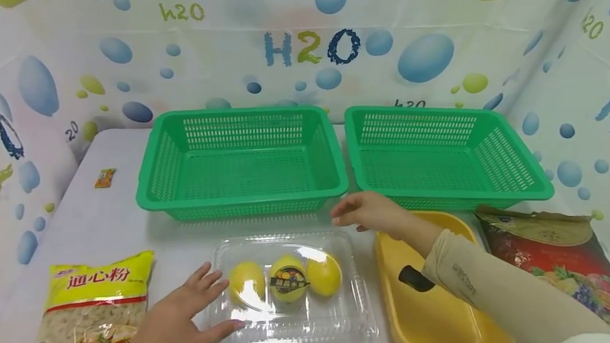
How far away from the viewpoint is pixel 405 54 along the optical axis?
2.399 feet

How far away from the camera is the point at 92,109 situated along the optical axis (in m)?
0.784

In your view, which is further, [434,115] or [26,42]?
[434,115]

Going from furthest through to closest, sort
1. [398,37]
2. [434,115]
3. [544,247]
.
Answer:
[434,115]
[398,37]
[544,247]

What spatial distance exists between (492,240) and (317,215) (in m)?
0.310

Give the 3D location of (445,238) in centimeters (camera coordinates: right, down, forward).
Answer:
(16.1, 8.5, 39.7)

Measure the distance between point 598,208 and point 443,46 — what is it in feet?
1.503

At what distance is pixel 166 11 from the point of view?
600 millimetres

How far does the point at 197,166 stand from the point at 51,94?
32.2cm

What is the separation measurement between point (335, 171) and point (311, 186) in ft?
0.341

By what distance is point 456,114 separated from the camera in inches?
30.24

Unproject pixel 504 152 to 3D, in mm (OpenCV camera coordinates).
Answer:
(412, -43, 708)

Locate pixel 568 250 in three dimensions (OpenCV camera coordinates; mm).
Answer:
(444, 147, 588)

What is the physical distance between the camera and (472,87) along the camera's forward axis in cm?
80.1

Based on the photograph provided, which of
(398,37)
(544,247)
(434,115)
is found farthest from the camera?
(434,115)

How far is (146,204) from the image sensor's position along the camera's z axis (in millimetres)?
523

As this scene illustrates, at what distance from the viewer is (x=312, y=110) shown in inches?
28.12

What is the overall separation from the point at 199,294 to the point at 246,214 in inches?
10.10

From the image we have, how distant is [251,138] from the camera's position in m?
0.804

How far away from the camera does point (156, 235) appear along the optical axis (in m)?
0.604

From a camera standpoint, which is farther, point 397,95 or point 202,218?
point 397,95

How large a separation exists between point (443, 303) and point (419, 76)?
1.773ft
